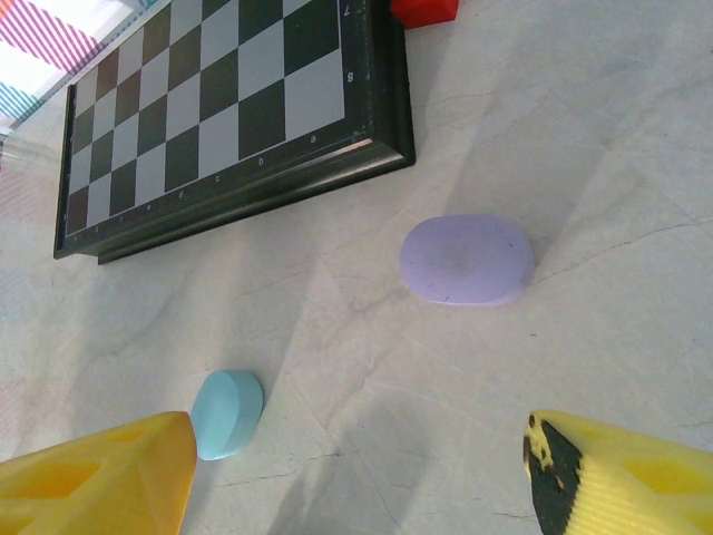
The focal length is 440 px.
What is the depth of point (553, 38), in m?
0.207
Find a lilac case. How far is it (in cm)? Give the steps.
Position in the image: (467, 260)
Edges: (466, 214), (466, 305)
Size in the image = 305 − 214 = 91 px
Actual size ≈ 4.0 cm
Distance = focal length × actual size ÷ size in the image = 440 × 4.0 ÷ 91 = 19.3 cm
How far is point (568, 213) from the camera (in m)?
0.193
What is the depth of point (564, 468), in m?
0.076
